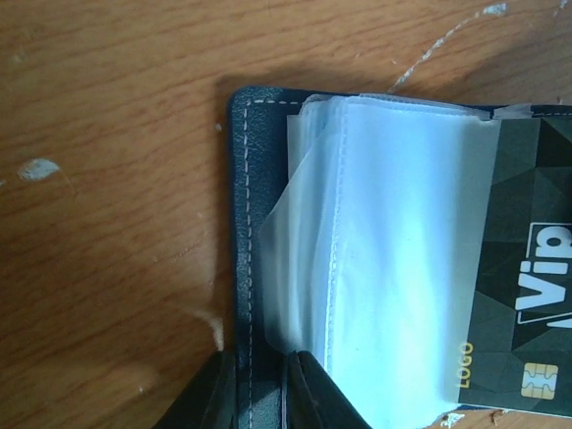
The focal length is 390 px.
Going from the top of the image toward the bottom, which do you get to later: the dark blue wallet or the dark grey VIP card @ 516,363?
The dark grey VIP card.
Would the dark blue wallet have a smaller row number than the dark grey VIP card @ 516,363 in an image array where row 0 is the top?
Yes.
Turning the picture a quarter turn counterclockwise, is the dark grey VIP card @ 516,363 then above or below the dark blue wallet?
Above.
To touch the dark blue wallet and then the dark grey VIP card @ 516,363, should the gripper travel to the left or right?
Right.
